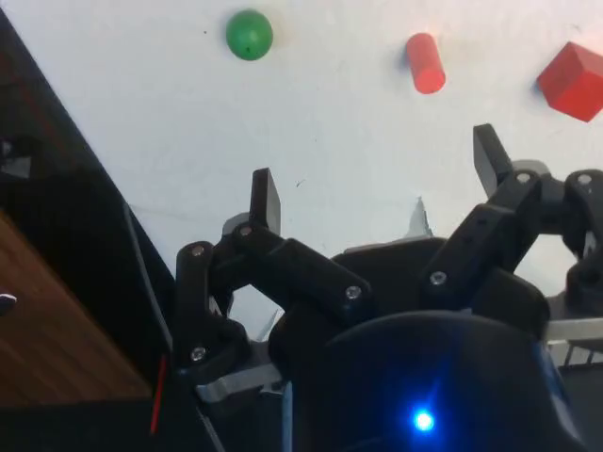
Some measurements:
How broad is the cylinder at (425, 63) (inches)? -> 1.1 in
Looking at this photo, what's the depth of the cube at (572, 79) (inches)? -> 21.5 in
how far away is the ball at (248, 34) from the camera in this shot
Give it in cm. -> 52.0 cm
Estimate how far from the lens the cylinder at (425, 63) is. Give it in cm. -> 52.5 cm
